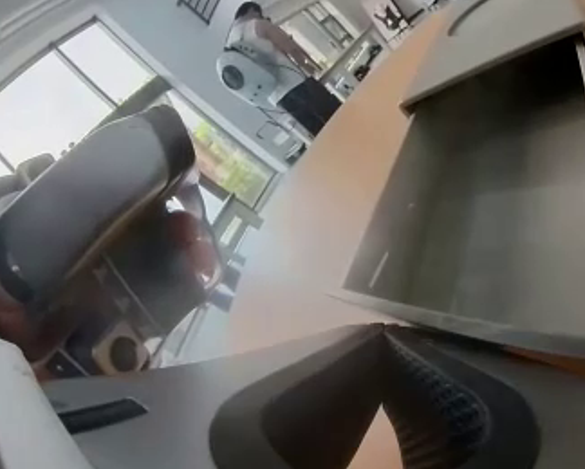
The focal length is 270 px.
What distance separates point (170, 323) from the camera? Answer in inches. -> 7 inches
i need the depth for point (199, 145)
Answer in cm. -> 496 centimetres
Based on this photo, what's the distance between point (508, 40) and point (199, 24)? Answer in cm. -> 659 centimetres
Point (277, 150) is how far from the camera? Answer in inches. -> 209 inches
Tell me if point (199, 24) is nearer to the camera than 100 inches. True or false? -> False
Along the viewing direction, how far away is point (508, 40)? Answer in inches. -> 3 inches
